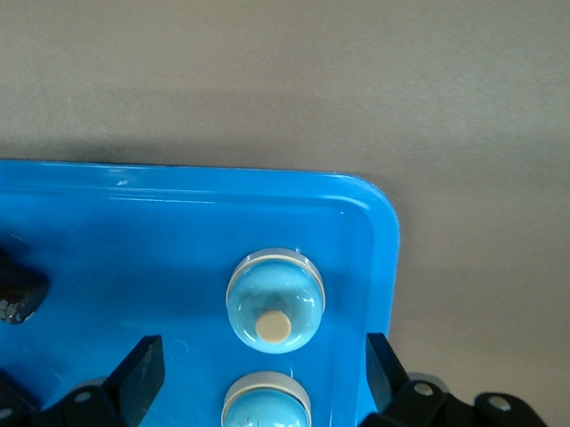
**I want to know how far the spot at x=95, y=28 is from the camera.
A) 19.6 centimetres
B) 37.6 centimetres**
A

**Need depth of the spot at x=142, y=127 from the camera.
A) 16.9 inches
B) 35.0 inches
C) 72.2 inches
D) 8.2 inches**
D

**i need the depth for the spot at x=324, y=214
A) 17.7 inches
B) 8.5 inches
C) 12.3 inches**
B

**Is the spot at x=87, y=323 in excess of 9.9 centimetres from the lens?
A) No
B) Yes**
B

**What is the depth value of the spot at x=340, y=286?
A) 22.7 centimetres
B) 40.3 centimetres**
A

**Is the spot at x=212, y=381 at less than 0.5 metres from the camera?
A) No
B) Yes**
B

